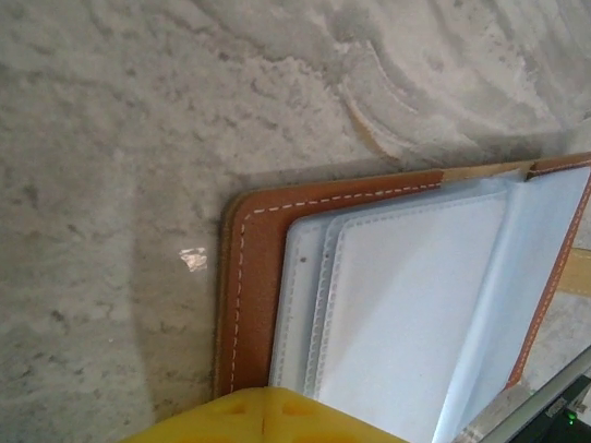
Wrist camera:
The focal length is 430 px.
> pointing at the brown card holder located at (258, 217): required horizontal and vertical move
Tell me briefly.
Move 0.1 centimeters left and 4.5 centimeters up.
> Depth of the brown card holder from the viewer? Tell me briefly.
7.3 centimeters, roughly.
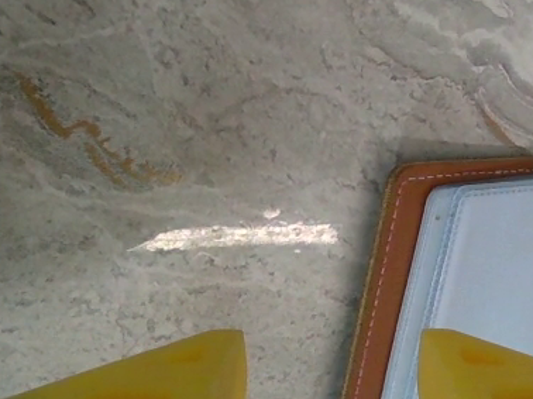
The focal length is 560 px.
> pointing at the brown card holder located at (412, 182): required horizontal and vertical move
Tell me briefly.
Move 1.8 centimeters right and 1.1 centimeters up.
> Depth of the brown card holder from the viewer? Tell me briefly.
12.7 centimeters, roughly.
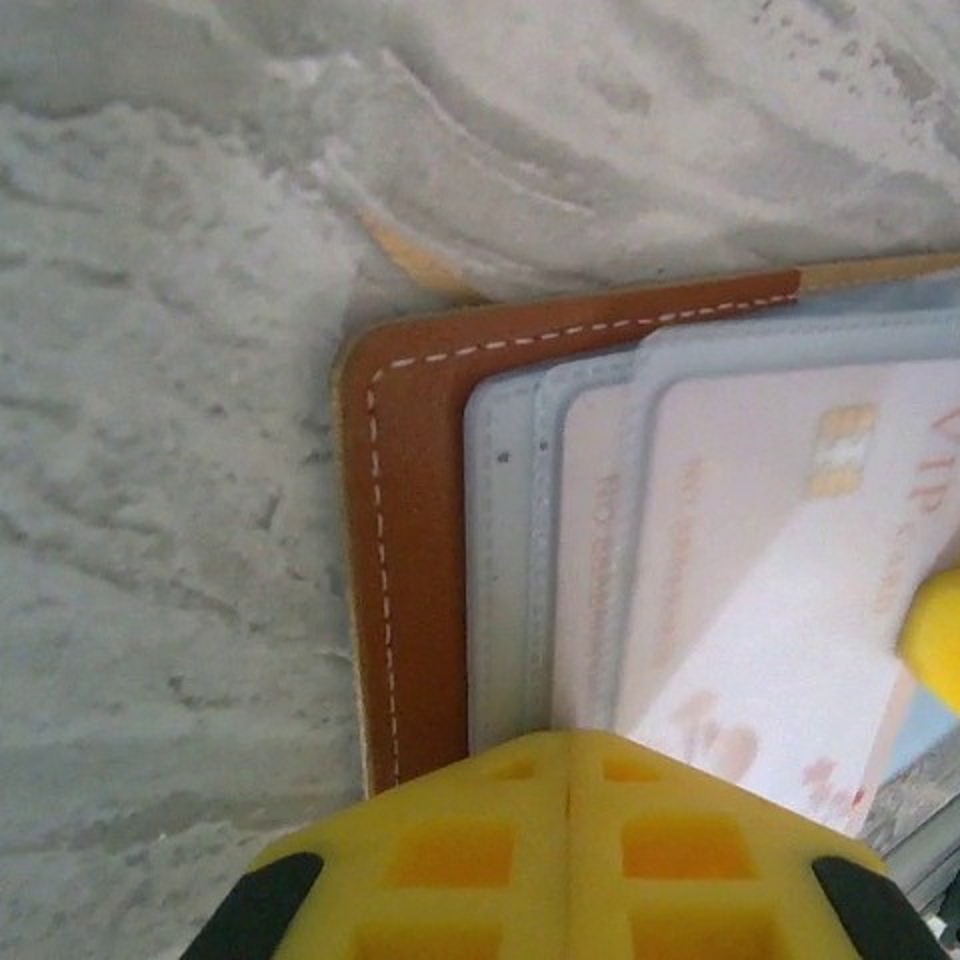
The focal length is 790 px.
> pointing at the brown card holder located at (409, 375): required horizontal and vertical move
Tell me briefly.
Move 1.3 centimeters left and 5.2 centimeters up.
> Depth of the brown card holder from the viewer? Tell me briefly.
6.4 centimeters, roughly.
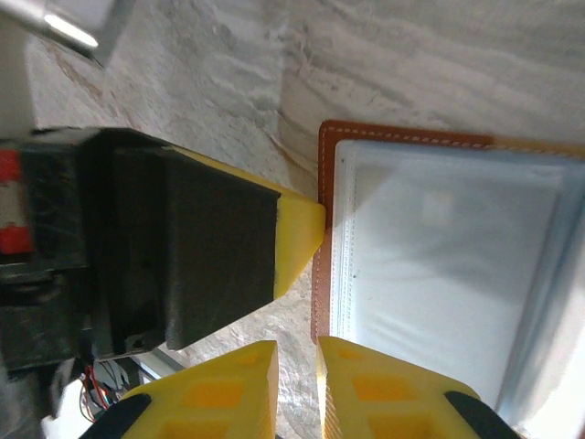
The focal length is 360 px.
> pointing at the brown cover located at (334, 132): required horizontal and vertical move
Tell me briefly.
Move 1.4 centimeters right and 4.5 centimeters up.
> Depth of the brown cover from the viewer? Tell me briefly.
13.2 centimeters, roughly.
